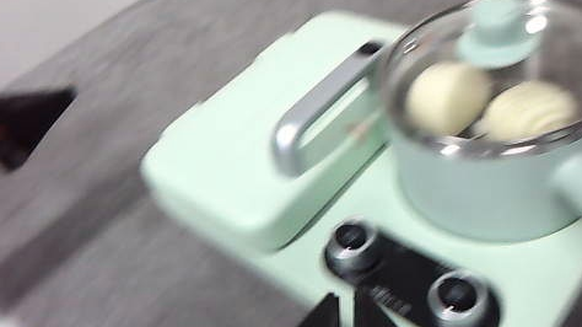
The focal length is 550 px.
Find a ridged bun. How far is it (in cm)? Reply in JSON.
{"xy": [531, 110], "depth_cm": 36.1}
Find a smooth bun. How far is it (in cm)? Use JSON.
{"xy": [447, 96], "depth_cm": 38.7}
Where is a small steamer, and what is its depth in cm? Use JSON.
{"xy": [501, 173], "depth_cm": 32.7}
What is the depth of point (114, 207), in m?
0.569
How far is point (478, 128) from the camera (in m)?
0.398
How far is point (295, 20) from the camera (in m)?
0.764
